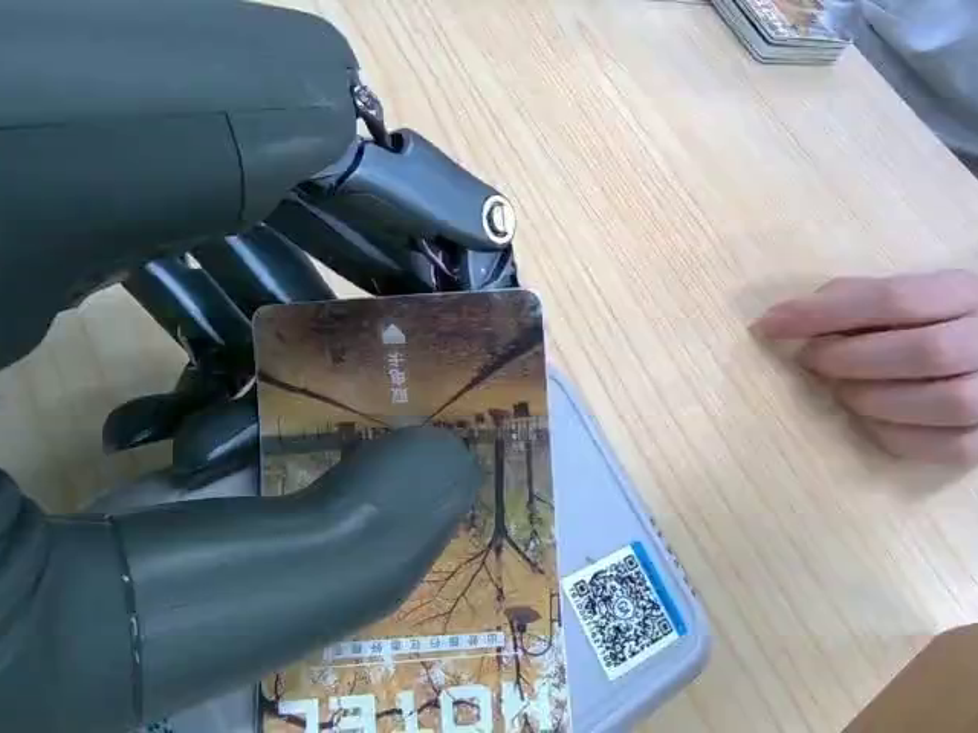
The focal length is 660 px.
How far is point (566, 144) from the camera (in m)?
0.271
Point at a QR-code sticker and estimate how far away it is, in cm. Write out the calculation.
Pixel: (630, 613)
Edge pixels: (598, 562), (645, 657)
Size in pixels = √((645 − 598)² + (657 − 562)²) = 106 px
True size ≈ 2.1 cm
Distance = focal length × true size / size in pixels = 660 × 2.1 / 106 = 13.1 cm
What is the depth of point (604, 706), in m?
0.128
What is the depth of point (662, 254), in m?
0.255
